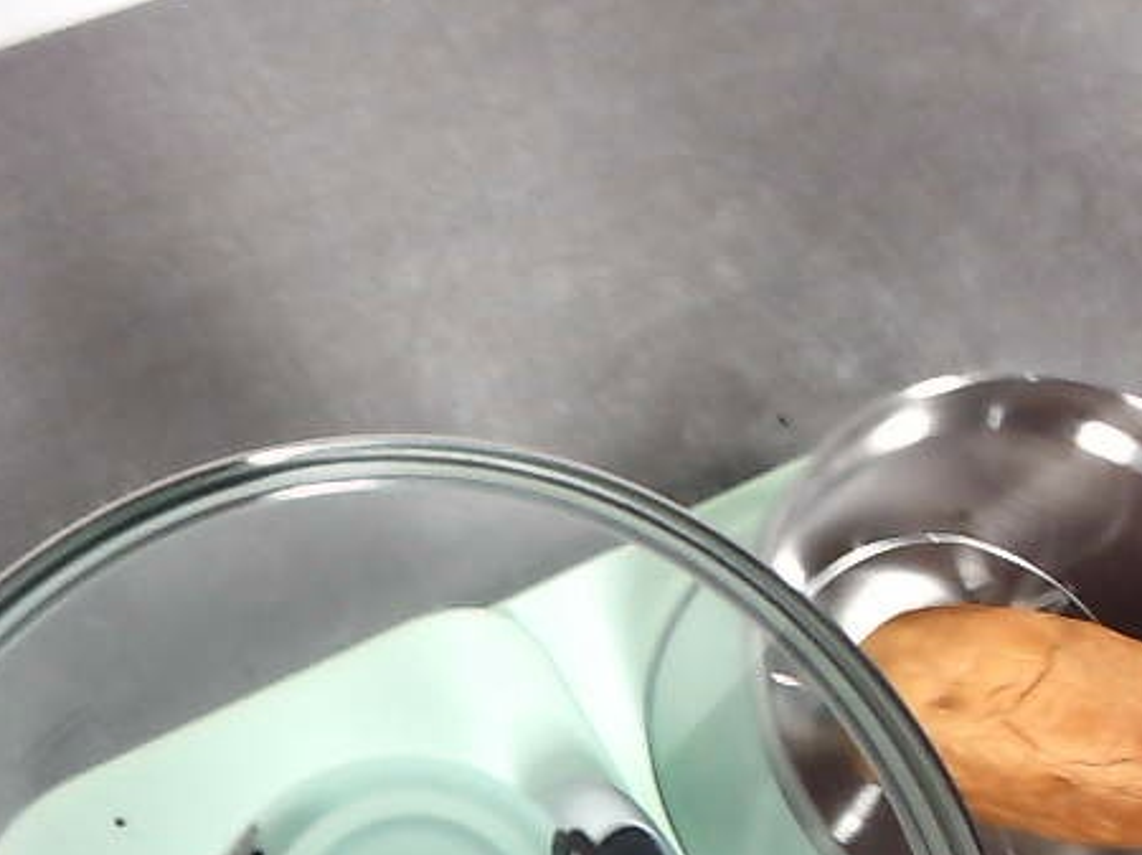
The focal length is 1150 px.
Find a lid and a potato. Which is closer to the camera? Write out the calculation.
Lid: at (371, 653), depth ~ 31.5 cm
Potato: at (1064, 726), depth ~ 26.9 cm
Compare the depths: 26.9 < 31.5
Closer to the camera: potato
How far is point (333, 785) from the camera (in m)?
0.12
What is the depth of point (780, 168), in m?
0.48
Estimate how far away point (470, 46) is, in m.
0.49
